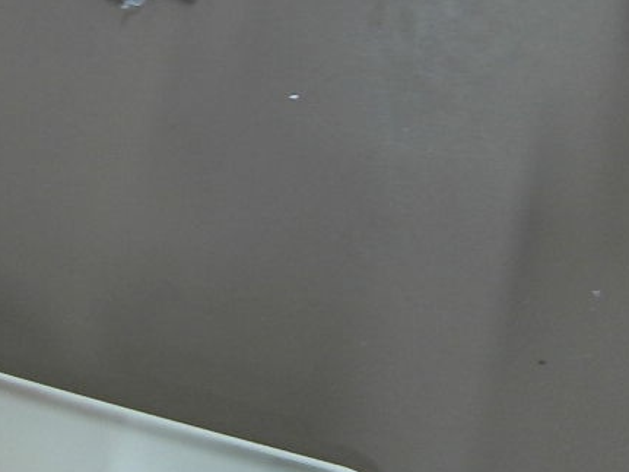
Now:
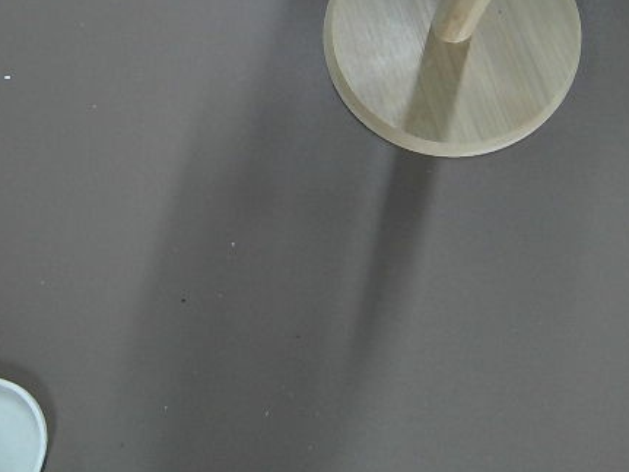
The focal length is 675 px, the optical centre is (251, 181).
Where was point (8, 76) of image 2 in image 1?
[294, 96]
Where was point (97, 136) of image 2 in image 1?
[412, 166]
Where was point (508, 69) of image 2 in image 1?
out of view
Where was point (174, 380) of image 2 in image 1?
[542, 461]
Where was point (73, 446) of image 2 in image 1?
out of view
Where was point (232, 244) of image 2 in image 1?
[596, 295]
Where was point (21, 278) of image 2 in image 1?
[336, 338]
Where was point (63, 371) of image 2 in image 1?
[402, 451]
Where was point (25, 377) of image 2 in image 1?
[355, 459]
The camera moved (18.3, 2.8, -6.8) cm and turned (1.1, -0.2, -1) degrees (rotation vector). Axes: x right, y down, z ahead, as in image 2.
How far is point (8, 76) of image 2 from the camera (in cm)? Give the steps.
Match in image 1: (294, 96)
Lens distortion: small
With the camera's turn undone = (294, 96) rotated by (-1.1, 0.2, 1) degrees = (298, 110)
Shift in x = 298 − 8 = 290 px
Pixels from centre = 298 − 251 = 47 px
Depth = (focal length × move right − pixels from centre × move ahead) / shift = (675 × 18.3 − 47 × (-6.8)) / 290 = (12352.5 − (-319.6)) / 290 = 12672.1 / 290 = 43.7 cm
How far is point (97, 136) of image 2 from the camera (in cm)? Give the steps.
Match in image 1: (412, 166)
Lens distortion: small
With the camera's turn undone = (412, 166) rotated by (-1.1, 0.2, 1) degrees = (415, 182)
Shift in x = 415 − 97 = 318 px
Pixels from centre = 415 − 251 = 164 px
Depth = (focal length × move right − pixels from centre × move ahead) / shift = (675 × 18.3 − 164 × (-6.8)) / 318 = (12352.5 − (-1115.2)) / 318 = 13467.7 / 318 = 42.4 cm
